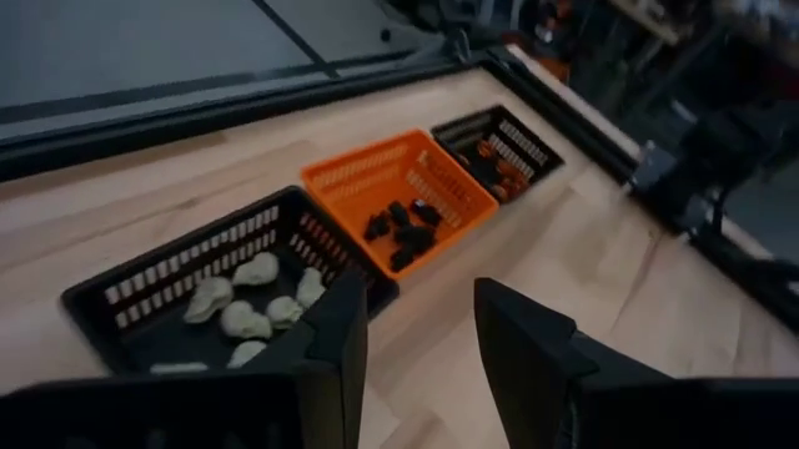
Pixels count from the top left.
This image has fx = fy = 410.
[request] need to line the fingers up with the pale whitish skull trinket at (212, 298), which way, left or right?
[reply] Left.
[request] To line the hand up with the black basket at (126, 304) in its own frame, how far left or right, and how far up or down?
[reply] Left: 16.9 centimetres and down: 6.4 centimetres.
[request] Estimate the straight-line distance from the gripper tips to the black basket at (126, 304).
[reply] 20.8 centimetres.
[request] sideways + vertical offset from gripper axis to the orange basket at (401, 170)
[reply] Left: 1.3 centimetres and down: 3.2 centimetres.
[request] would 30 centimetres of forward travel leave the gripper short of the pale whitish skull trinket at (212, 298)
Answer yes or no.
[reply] No.
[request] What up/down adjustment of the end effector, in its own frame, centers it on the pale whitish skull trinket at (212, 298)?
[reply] Down: 7.6 centimetres.
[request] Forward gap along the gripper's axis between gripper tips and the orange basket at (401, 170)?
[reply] 32.2 centimetres.
